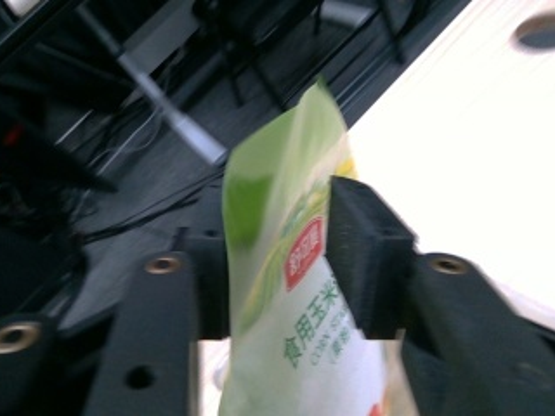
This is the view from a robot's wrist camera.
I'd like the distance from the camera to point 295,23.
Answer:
roughly 3.2 feet
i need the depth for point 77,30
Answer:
roughly 4.6 feet
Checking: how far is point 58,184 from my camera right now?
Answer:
roughly 5.2 feet
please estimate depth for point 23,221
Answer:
roughly 4.5 feet
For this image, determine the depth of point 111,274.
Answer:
roughly 4.2 feet
